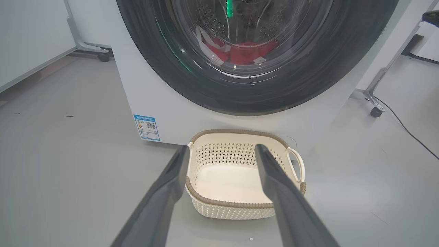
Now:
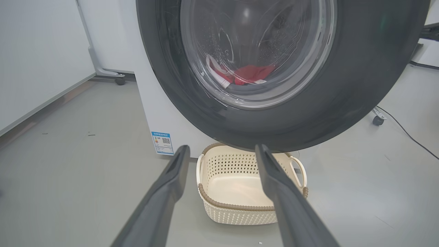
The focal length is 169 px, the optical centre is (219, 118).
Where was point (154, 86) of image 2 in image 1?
[134, 61]
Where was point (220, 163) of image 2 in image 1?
[211, 152]
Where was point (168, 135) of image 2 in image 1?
[153, 119]
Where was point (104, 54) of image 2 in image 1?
[85, 25]
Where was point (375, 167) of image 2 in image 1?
[371, 161]
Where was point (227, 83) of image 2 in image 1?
[221, 61]
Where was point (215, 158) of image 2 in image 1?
[206, 146]
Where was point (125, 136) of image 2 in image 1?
[107, 119]
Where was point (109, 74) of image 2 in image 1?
[91, 49]
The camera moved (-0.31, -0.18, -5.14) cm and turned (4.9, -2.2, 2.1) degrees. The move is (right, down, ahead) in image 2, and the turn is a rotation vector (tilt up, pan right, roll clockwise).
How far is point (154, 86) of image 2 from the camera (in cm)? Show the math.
Same point in image 1: (134, 61)
Lens distortion: small
With the camera's turn undone = (134, 61) rotated by (-4.9, 2.2, -2.1) degrees = (142, 80)
Parallax in x = 142 - 154 = -12 px
Pixels from centre = 142 - 219 = -77 px
Depth = (focal length * move right - pixels from centre * move ahead) / parallax = (169 * (-0.31) - (-77) * (-5.14)) / (-12) = (-52.39 - 395.78) / (-12) = -448.17 / (-12) = 37.3 cm
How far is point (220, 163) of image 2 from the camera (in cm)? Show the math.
Same point in image 1: (211, 152)
Lens distortion: small
With the camera's turn undone = (211, 152) rotated by (-4.9, 2.2, -2.1) degrees = (219, 167)
Parallax in y = 167 - 163 = 4 px, too small to triangulate
Depth by eye: about 46.4 cm
